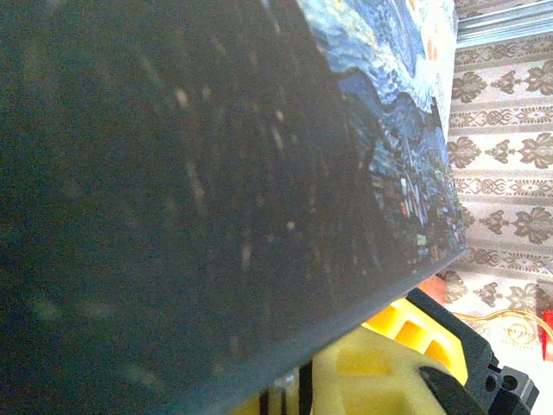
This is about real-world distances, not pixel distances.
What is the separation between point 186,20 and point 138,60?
0.45 inches

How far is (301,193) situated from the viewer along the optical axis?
0.216 ft

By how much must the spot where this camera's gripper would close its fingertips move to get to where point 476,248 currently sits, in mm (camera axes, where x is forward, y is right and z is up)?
(561, 385, -45)

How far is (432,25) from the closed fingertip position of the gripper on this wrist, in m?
0.567

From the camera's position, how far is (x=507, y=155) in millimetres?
652

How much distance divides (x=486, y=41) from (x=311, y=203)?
83.0 cm

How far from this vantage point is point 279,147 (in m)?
0.064

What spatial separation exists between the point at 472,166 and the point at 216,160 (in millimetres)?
754

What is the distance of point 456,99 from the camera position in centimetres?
72.0

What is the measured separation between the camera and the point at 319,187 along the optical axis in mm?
71

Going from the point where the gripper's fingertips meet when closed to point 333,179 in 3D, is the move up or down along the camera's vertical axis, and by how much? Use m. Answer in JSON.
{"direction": "up", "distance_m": 0.041}

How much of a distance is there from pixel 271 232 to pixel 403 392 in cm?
3.5

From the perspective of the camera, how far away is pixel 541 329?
1.906 feet

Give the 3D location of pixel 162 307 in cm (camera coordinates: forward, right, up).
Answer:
(4.2, -1.5, -1.3)

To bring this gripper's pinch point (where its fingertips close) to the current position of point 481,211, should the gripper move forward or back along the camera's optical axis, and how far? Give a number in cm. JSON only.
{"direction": "forward", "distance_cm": 56.7}

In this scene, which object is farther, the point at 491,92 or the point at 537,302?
the point at 491,92

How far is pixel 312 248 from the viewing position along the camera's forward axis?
0.215 feet

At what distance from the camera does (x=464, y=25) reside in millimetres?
695

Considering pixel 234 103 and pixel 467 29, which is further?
pixel 467 29

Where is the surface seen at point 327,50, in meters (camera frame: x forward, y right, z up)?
(0.080, 0.011, 0.038)

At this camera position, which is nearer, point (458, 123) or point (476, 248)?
point (476, 248)

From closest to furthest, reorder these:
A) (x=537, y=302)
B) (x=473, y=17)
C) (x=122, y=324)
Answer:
(x=122, y=324) < (x=537, y=302) < (x=473, y=17)

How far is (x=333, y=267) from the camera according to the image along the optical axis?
0.070m

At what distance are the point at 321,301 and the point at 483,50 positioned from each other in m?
0.841

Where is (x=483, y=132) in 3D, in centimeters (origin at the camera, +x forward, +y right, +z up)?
(68.2, 41.7, 15.4)

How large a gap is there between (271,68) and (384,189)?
0.156 ft

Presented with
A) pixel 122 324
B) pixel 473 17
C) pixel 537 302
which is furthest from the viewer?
pixel 473 17
